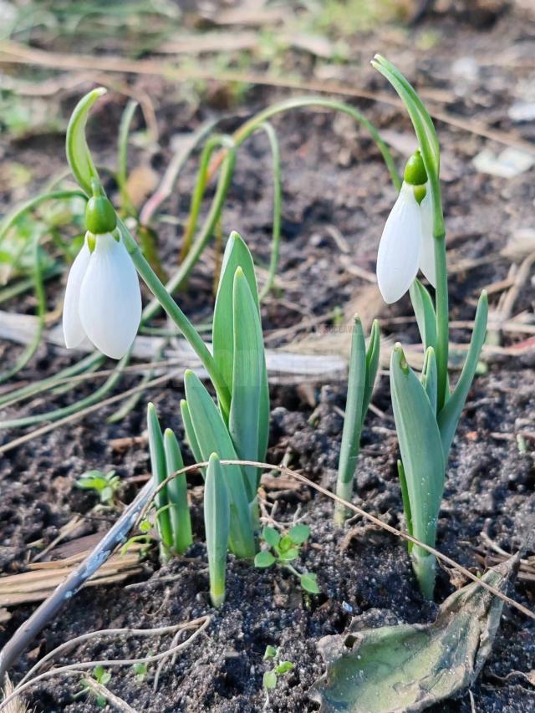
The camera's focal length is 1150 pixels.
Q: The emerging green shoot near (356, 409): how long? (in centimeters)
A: 4.6 centimeters
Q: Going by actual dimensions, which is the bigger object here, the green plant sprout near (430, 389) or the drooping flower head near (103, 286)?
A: the green plant sprout
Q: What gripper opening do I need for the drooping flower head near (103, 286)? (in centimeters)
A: 1.4 centimeters
